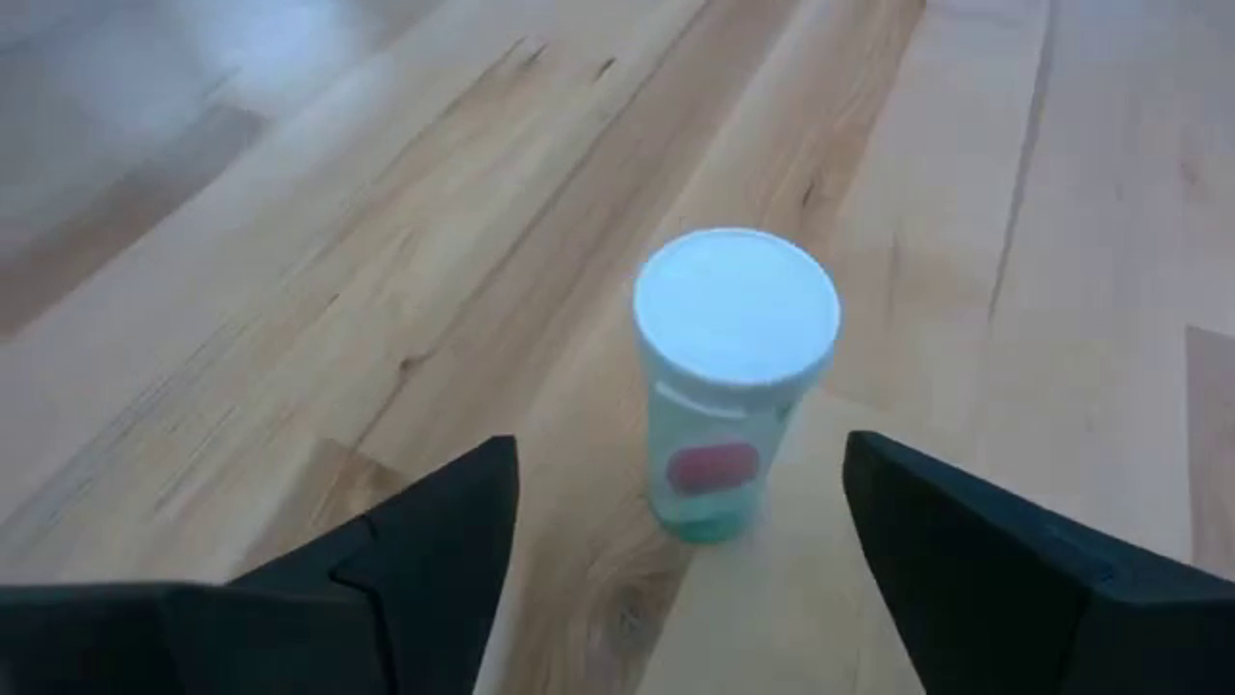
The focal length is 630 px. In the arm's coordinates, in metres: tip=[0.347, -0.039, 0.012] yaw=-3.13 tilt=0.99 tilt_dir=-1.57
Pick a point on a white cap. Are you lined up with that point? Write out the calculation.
White cap: at (736, 292)
Going straight down, the gripper lands at: (681, 462)
Error right in the picture ≈ 0.004 m
Error up in the picture ≈ 0.006 m
Picture right, in the arm's axes = (cos(yaw), sin(yaw)) = (cos(-3.13), sin(-3.13)) = (-1.000, -0.012)
Picture up, in the arm's axes = (-sin(yaw), cos(yaw)) = (0.012, -1.000)
Move = error right · picture right + error up · picture up = 0.004 · (-1.000, -0.012) + 0.006 · (0.012, -1.000) = (-0.004, -0.006) m
Target = tip + move = (0.347, -0.039) + (-0.004, -0.006) = (0.343, -0.045) m
Length of the move = √((-0.004)² + (-0.006)²) = 0.007 m
Lined up (within 0.02 m)? 0.007 < 0.02, so yes
